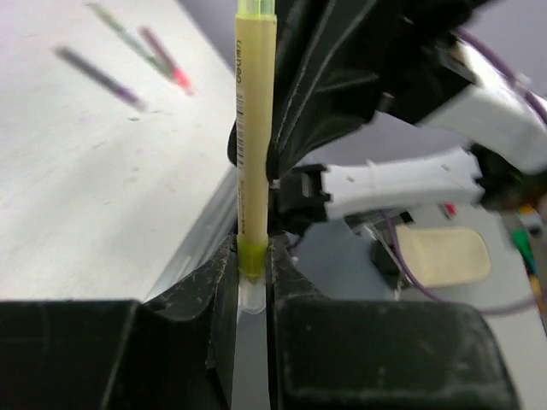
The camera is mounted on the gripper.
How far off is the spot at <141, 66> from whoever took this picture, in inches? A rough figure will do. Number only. 19
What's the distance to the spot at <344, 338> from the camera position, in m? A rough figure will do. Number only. 0.03
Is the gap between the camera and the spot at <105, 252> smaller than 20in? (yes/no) Yes
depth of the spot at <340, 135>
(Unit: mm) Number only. 158
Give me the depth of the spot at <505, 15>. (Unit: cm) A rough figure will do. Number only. 51
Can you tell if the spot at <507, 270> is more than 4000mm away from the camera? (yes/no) No
